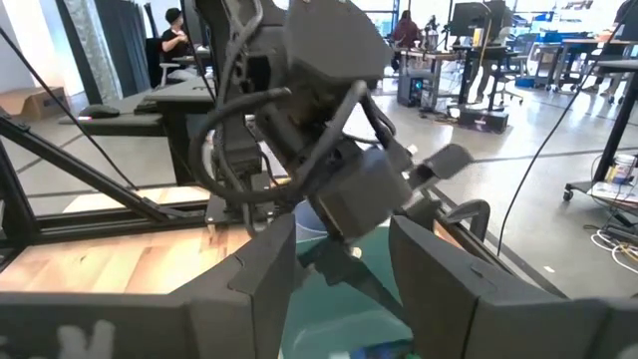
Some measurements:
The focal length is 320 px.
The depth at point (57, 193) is 2.50 metres.
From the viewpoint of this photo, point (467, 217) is 0.58 metres away.
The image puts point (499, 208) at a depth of 2.25 metres.
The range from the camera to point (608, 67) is 2.00 metres.
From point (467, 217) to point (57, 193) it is 3.00 metres.
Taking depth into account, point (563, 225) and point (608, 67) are 1.03 metres apart.
